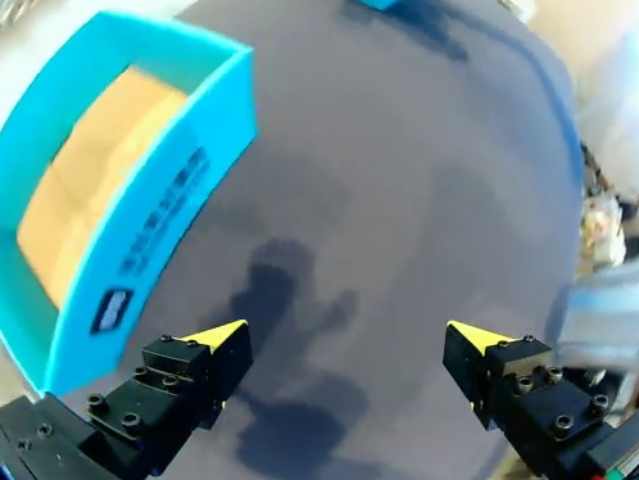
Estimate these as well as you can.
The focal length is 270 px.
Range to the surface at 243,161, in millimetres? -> approx. 312 mm
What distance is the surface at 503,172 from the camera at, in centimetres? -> approx. 38.0 cm
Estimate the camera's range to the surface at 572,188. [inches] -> approx. 16.7 in
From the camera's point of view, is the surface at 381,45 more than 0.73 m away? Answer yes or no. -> no
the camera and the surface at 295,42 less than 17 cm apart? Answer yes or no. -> no
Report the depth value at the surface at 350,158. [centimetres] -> approx. 33.5 cm
